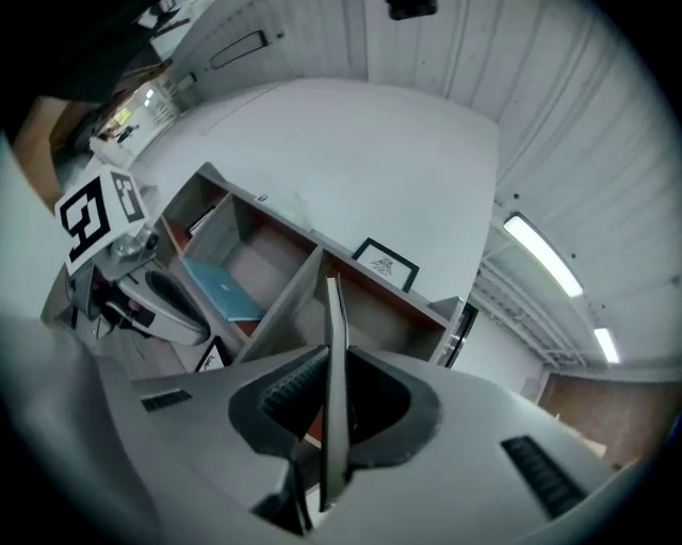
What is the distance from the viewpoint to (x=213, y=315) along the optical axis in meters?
0.391

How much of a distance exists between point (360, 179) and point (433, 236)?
0.291 meters

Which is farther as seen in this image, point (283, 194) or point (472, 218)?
point (472, 218)

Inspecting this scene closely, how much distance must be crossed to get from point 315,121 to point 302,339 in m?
0.949

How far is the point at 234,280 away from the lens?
16.38 inches

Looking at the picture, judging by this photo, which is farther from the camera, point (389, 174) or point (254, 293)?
point (389, 174)

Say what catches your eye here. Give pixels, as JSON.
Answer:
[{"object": "book", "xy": [336, 363]}]

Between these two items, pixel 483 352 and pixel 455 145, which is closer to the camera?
pixel 455 145

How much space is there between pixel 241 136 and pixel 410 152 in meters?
0.915

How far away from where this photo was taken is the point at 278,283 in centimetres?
40.4

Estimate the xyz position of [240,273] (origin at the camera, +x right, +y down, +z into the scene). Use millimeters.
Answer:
(-293, 8, 423)

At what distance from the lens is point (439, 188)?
1.494 ft

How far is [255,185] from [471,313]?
152.11 inches

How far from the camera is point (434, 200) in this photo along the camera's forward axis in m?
0.443

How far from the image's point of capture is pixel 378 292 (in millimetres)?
304

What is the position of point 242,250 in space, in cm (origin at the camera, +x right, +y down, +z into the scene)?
(-30.1, -6.0, 44.4)

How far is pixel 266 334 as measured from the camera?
0.874 feet

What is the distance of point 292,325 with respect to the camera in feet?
1.179
